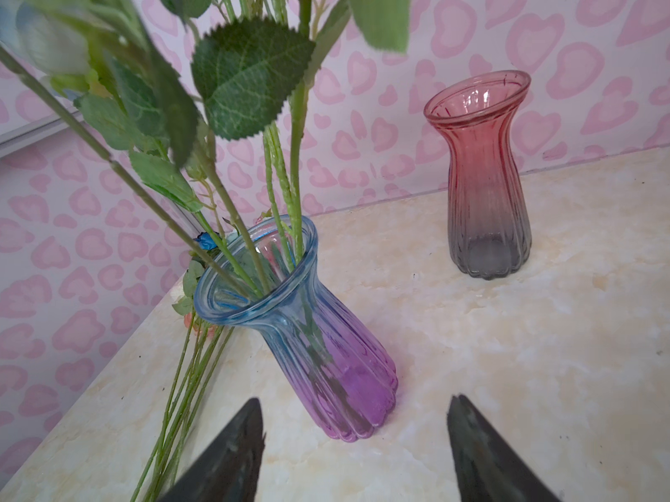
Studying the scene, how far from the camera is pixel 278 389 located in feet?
1.301

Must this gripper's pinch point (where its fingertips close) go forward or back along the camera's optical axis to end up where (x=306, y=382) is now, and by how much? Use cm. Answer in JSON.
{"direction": "forward", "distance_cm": 15.0}

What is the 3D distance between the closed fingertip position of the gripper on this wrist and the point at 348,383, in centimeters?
17.3

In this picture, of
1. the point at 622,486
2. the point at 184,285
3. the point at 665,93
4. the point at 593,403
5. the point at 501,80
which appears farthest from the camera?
the point at 184,285

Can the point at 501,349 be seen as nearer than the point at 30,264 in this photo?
Yes

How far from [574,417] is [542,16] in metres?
0.483

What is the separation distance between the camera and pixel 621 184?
0.382 metres

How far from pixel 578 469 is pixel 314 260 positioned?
0.871 feet

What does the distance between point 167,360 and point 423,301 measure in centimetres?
48.4

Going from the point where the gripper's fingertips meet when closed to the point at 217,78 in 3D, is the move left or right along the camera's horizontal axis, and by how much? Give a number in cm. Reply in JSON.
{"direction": "left", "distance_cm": 4.5}

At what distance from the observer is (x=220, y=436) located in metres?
0.078

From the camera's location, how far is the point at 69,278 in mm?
668

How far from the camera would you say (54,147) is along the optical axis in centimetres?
66.7

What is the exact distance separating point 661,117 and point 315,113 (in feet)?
1.905

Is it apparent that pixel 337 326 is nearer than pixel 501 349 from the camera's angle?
Yes

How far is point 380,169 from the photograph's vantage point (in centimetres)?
61.6

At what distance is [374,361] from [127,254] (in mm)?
759

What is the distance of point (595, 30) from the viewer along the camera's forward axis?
37.0 cm

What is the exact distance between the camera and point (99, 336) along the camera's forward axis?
0.703 m

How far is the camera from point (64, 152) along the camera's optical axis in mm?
680

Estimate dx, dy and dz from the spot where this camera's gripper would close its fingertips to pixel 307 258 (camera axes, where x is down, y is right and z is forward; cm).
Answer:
(-4.6, -2.3, 9.5)

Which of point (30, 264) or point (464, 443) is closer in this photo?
point (464, 443)

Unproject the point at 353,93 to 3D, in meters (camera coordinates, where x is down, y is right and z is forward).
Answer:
(-0.282, 0.037, 0.536)

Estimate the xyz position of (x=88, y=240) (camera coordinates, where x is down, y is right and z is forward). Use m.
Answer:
(-0.023, -0.575, 0.703)

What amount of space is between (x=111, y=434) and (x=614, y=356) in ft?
2.265

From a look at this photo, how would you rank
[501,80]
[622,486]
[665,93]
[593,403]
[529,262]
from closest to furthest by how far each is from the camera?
[622,486] < [593,403] < [501,80] < [529,262] < [665,93]

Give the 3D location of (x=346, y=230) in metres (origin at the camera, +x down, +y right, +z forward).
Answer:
(-0.041, 0.027, 0.607)
